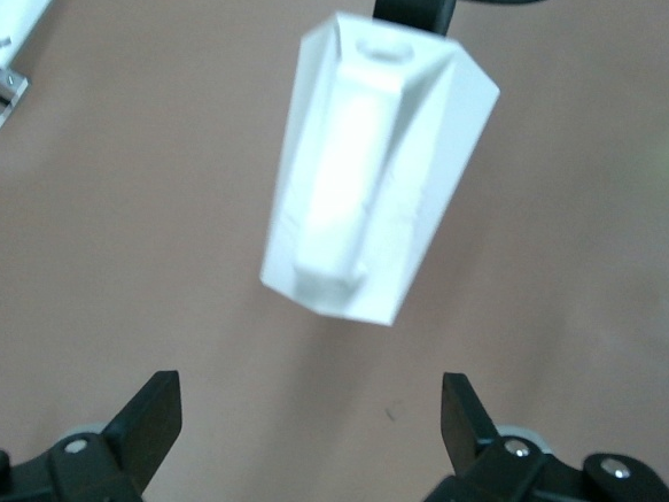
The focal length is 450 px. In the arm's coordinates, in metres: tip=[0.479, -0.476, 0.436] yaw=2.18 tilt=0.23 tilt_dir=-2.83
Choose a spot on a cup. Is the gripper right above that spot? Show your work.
Cup: pixel (370, 169)
Where the gripper would land: (310, 321)
Gap right in the picture ≈ 0.028 m
Gap up in the picture ≈ 0.093 m
Picture right, in the arm's axes = (cos(yaw), sin(yaw)) = (cos(2.18), sin(2.18)) = (-0.572, 0.820)
Picture up, in the arm's axes = (-sin(yaw), cos(yaw)) = (-0.820, -0.572)
Move = gap right × picture right + gap up × picture up = 0.028 × (-0.572, 0.820) + 0.093 × (-0.820, -0.572) = (-0.092, -0.030) m
New position = tip + move = (0.479, -0.476) + (-0.092, -0.030) = (0.387, -0.506) m
Length of the move = √((-0.092)² + (-0.030)²) = 0.097 m
Lined up (within 0.02 m)? 0.097 ≥ 0.02, so no
